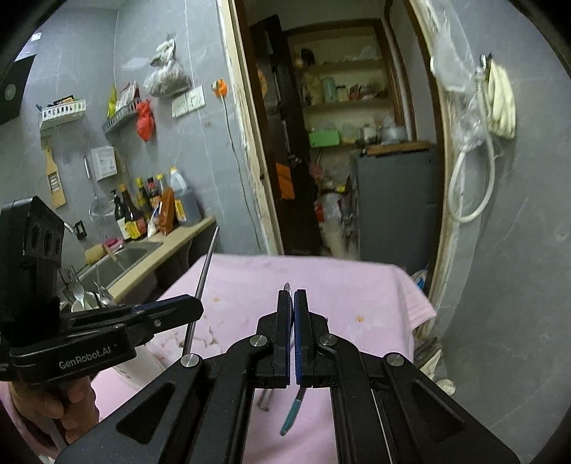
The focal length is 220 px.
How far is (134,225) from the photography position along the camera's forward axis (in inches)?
30.95

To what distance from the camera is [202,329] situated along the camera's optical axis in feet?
1.100

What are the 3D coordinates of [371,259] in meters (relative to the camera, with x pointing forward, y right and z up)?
(1.160, 0.466, -0.103)

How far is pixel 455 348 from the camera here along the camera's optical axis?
26.26 inches

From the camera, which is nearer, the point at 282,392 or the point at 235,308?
the point at 282,392

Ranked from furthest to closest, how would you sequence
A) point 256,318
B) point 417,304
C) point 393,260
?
1. point 393,260
2. point 417,304
3. point 256,318

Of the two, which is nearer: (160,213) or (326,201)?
(160,213)

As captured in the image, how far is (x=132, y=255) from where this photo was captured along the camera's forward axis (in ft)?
2.534

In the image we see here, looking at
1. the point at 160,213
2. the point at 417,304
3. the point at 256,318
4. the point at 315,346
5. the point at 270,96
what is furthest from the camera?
the point at 270,96

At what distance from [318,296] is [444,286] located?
0.702 meters

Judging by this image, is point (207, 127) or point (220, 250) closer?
point (207, 127)

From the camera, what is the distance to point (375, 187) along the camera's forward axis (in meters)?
0.973

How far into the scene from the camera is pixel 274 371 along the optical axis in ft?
0.219

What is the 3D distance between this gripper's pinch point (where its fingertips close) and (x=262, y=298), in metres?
0.268

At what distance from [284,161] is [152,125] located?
3.112ft

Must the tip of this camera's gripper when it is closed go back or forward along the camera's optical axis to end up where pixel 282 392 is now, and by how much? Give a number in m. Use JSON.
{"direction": "forward", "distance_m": 0.093}

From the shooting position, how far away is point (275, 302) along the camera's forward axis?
372 mm

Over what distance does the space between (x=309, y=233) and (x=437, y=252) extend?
1036mm

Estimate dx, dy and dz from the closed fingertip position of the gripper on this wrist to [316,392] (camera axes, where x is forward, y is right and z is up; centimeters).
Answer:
(8.6, 3.3, -14.3)

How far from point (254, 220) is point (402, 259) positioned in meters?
0.837

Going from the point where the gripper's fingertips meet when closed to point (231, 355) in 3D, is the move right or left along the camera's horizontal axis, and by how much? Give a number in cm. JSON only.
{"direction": "left", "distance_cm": 2.1}

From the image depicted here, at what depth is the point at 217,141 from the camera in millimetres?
730

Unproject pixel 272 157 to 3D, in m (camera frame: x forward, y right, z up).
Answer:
(0.840, -0.059, 0.338)

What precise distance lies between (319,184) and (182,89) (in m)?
1.399

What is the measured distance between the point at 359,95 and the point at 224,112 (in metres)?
1.413

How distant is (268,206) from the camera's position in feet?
2.704

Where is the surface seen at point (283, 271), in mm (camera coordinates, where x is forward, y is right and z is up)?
(439, -7, -61)
